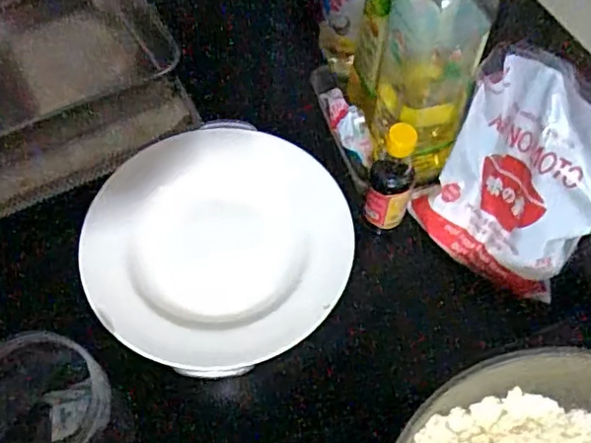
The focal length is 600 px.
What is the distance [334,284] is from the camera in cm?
46.2

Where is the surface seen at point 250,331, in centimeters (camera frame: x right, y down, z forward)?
(-3.5, 8.1, 44.8)

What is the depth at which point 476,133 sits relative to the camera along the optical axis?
1.799 feet

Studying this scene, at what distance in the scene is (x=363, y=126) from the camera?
615 millimetres

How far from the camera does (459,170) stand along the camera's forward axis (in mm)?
568

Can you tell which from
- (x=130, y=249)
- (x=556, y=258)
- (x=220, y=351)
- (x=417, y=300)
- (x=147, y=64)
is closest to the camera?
(x=220, y=351)

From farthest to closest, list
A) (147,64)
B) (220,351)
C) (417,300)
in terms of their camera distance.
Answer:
(147,64) > (417,300) > (220,351)

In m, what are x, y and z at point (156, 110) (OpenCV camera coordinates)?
(-0.154, -0.122, 0.649)

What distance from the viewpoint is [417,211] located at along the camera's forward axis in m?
0.605

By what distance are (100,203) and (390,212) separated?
262mm

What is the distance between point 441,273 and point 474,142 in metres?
0.131

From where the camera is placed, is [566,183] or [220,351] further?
[566,183]

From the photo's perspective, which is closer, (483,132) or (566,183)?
(566,183)

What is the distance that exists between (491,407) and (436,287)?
215 mm

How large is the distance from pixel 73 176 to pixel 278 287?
0.888 feet

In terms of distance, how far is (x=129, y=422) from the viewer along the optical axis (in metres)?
0.535

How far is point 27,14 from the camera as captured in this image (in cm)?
75.4

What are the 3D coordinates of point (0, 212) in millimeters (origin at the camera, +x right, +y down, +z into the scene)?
(-290, -9, 569)

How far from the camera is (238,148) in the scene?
534 mm

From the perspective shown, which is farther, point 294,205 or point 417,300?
point 417,300

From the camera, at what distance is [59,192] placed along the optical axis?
0.587 meters

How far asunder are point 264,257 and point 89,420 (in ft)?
0.698

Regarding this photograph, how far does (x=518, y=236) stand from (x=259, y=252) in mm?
225
